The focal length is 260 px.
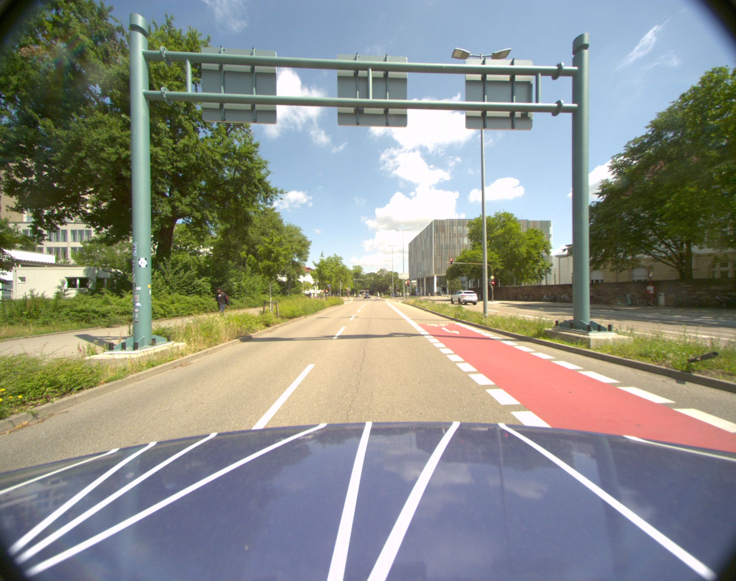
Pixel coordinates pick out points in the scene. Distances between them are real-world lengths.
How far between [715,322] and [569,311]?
7.86 m

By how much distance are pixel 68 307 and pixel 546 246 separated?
171ft

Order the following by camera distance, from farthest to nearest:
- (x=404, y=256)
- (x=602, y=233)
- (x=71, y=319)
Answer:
(x=404, y=256) → (x=602, y=233) → (x=71, y=319)

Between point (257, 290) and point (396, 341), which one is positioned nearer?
point (396, 341)

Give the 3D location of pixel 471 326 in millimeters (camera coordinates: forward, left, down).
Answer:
(10568, -4157, 1354)

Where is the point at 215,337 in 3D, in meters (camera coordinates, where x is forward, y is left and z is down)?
(7.74, 4.62, 1.31)

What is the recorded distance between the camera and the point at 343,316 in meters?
17.8

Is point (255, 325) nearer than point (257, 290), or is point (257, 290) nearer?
point (255, 325)

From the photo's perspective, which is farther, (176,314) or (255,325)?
(176,314)

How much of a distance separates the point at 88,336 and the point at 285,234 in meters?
25.5

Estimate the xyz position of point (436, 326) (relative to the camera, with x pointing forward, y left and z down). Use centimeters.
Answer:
(1163, -300, 148)

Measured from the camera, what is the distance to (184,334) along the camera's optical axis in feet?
26.0

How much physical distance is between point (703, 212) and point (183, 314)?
32169 mm

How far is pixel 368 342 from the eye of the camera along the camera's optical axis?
8.52 m

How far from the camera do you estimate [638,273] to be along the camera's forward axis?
1488 inches

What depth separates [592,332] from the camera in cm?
636

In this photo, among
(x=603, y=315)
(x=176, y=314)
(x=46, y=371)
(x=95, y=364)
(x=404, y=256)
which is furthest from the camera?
(x=404, y=256)

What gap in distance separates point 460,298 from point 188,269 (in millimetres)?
26080

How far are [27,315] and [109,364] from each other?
29.8ft

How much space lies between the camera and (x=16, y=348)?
289 inches

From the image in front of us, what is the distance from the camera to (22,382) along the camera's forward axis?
145 inches

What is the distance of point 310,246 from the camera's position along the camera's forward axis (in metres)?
34.6

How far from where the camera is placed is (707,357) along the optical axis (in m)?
4.60
